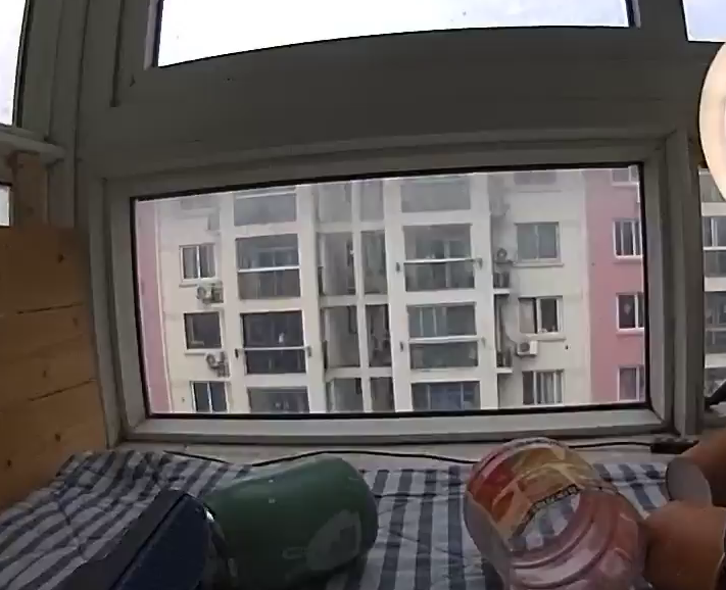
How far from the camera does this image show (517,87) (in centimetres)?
64.9

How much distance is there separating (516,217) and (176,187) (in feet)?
1.40

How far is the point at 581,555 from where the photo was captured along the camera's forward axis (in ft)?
0.96

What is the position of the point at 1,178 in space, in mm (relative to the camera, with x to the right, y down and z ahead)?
(-425, -134, 635)

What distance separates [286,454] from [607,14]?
63.6cm

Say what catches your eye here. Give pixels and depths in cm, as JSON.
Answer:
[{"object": "green can", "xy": [287, 528], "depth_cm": 35.6}, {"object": "pink plastic jar", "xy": [551, 528], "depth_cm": 29.0}, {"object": "brown paper cup", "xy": [690, 557], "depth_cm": 26.5}]

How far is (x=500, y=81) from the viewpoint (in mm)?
652

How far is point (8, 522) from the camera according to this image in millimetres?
455

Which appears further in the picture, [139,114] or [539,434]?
[139,114]

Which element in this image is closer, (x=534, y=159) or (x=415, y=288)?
(x=534, y=159)

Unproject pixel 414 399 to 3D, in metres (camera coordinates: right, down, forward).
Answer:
(0.062, 0.129, 0.766)

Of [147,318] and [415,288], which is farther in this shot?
[147,318]

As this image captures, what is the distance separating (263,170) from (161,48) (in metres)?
0.23

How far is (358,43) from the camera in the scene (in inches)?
26.82

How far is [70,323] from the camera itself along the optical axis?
70.4 cm

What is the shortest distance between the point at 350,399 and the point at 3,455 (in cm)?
42.4

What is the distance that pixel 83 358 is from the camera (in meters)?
0.72

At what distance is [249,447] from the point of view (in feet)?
2.39
